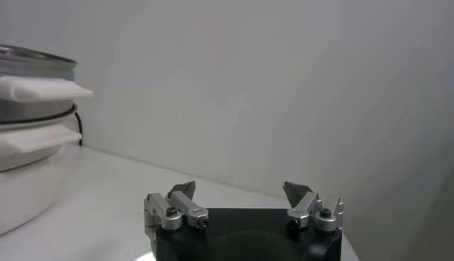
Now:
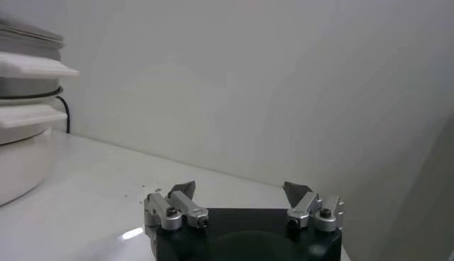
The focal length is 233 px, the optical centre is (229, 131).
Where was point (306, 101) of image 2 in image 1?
[319, 110]
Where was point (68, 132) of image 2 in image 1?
[80, 145]
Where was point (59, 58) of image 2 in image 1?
[73, 78]
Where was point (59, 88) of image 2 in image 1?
[74, 106]
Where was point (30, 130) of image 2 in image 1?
[45, 151]
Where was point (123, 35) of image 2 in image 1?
[134, 48]
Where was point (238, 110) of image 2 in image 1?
[250, 122]
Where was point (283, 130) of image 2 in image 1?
[296, 140]
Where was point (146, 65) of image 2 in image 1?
[157, 78]
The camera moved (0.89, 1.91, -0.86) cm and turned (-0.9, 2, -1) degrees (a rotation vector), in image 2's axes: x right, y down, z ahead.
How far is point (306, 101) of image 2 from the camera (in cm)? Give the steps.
Same point in image 1: (319, 110)
Lens distortion: small
With the camera's turn undone = (319, 110) rotated by (0.9, -2, 1) degrees = (310, 108)
Disparity in y = 108 - 101 = 7 px, too small to triangulate
Depth ≈ 52.2 cm
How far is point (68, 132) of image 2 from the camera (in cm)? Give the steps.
Same point in image 1: (80, 145)
Lens distortion: small
With the camera's turn undone = (80, 145) rotated by (0.9, -2, 1) degrees = (68, 139)
Disparity in y = 139 - 132 = 7 px, too small to triangulate
Depth ≈ 59.7 cm
